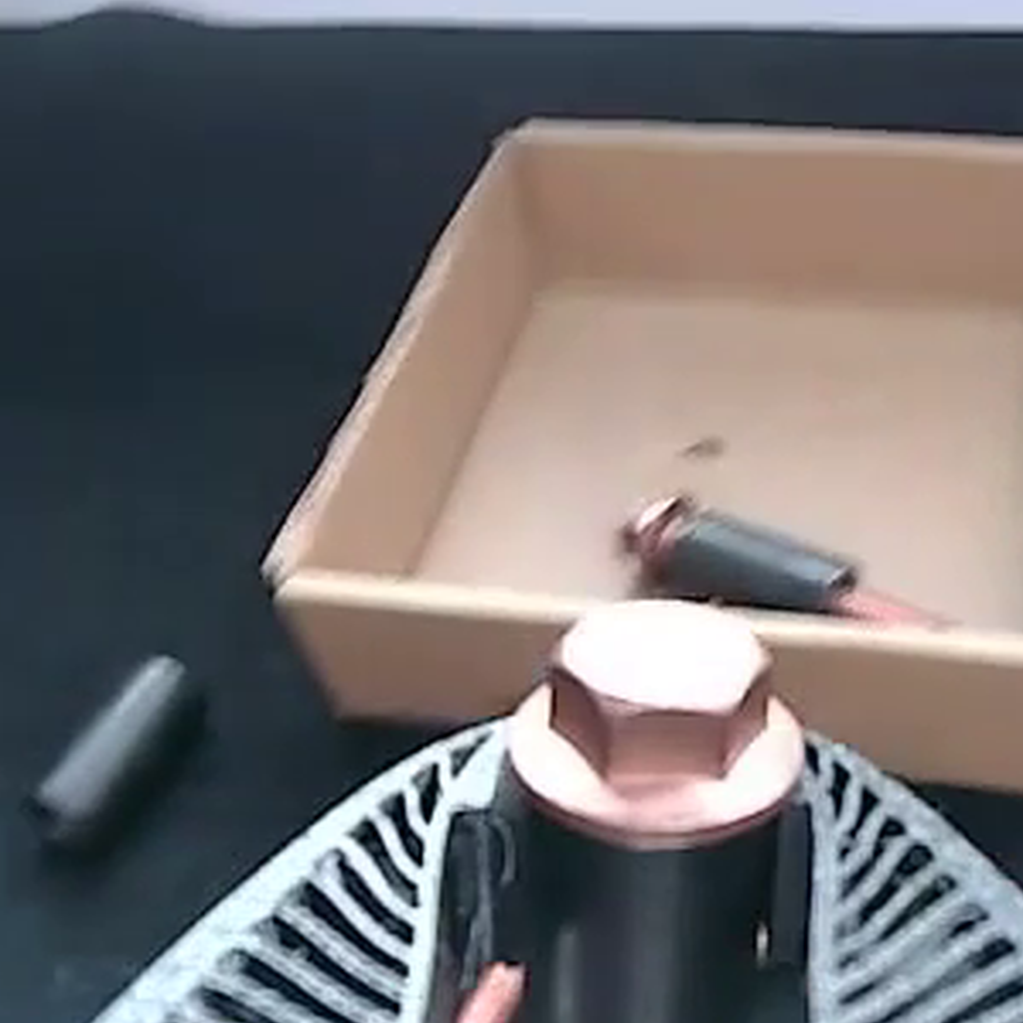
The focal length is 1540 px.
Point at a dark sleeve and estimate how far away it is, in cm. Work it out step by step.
Pixel: (117, 741)
Edge pixels: (48, 844), (187, 671)
Apparent span = sqrt((187 - 48)^2 + (844 - 671)^2) = 222 px
True span ≈ 4.4 cm
Depth = focal length * true span / apparent span = 1540 * 4.4 / 222 = 30.5 cm
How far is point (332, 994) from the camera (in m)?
0.095
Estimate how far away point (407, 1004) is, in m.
0.095
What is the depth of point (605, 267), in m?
0.428
